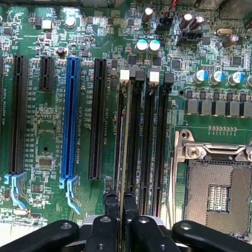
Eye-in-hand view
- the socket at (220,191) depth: 0.192 meters
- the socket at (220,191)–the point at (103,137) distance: 0.099 meters
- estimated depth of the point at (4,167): 0.182 meters
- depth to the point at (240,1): 0.171 meters
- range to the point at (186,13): 0.193 meters
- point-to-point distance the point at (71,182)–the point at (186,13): 0.156 meters
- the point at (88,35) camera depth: 0.188 meters
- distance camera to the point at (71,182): 0.174 meters
